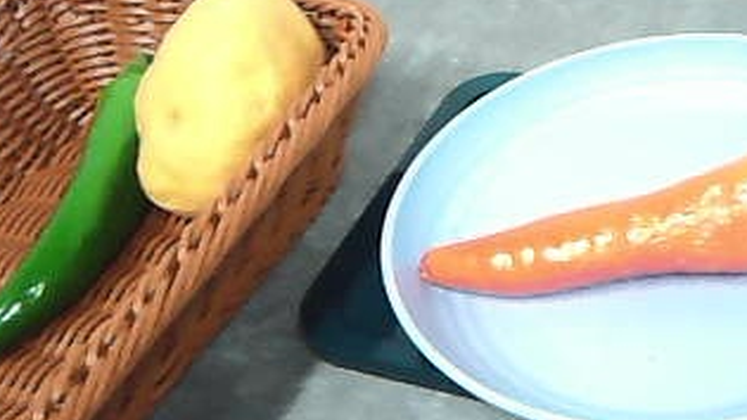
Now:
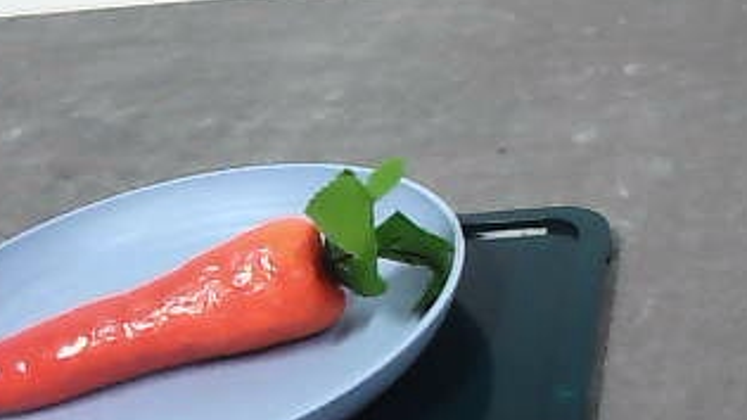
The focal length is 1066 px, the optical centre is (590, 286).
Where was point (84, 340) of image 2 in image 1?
[586, 243]
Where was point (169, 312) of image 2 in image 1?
[669, 230]
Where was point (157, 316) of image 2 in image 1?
[657, 232]
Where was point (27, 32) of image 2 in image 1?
out of view
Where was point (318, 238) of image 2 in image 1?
out of view
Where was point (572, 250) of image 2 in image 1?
out of view
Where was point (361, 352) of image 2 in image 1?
out of view
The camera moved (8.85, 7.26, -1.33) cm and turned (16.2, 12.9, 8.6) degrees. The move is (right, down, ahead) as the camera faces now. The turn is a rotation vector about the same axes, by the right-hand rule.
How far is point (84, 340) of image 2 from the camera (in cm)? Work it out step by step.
In image 1: (586, 243)
Lens distortion: small
Corrected for the turn = (586, 243) rotated by (-16.2, -12.9, -8.6) degrees = (354, 573)
Disparity in x = 354 - 84 = 270 px
Pixels from centre = 354 - 590 = -236 px
Depth = (focal length * move right - pixels from centre * move ahead) / disparity = (1066 * 8.85 - (-236) * (-1.33)) / 270 = (9434.1 - 313.88) / 270 = 9120.22 / 270 = 33.8 cm
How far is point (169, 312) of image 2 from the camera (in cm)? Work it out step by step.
In image 1: (669, 230)
Lens distortion: small
Corrected for the turn = (669, 230) rotated by (-16.2, -12.9, -8.6) degrees = (440, 544)
Disparity in x = 440 - 169 = 271 px
Pixels from centre = 440 - 590 = -150 px
Depth = (focal length * move right - pixels from centre * move ahead) / disparity = (1066 * 8.85 - (-150) * (-1.33)) / 271 = (9434.1 - 199.5) / 271 = 9234.6 / 271 = 34.1 cm
